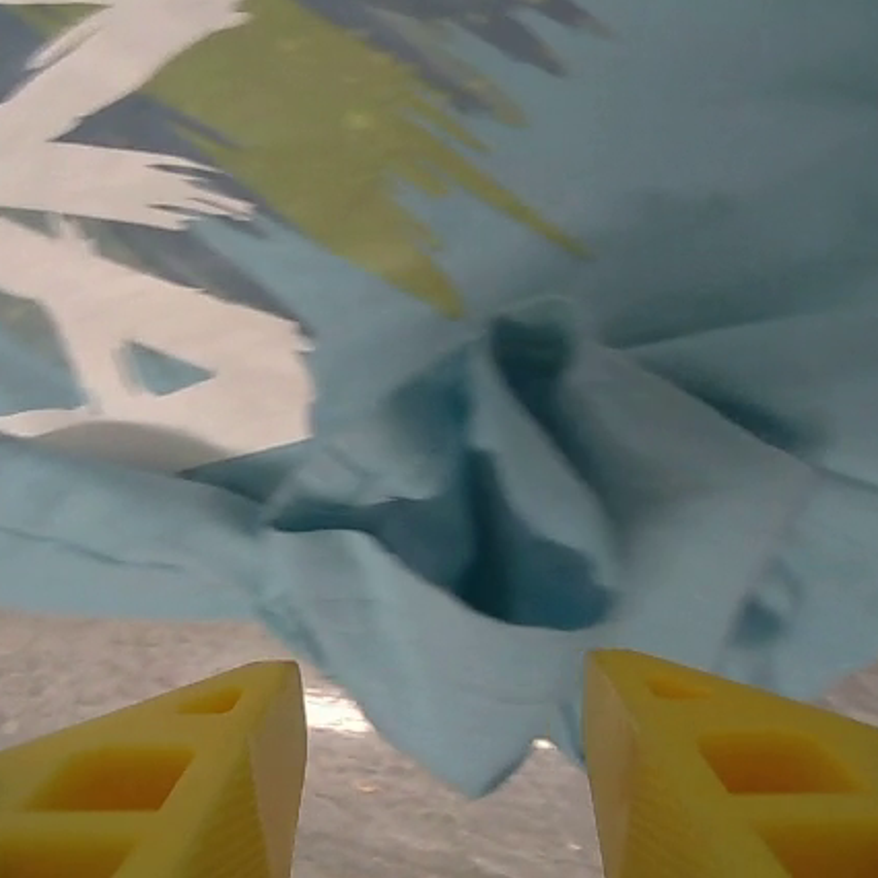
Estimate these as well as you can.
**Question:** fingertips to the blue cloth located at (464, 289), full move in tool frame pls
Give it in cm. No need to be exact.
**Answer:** 1 centimetre right, 1 centimetre up and 11 centimetres forward to get there.

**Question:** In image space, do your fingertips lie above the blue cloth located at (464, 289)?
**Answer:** No.

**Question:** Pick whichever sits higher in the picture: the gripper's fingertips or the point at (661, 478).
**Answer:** In the picture, the point at (661, 478) appears higher than the gripper's fingertips.

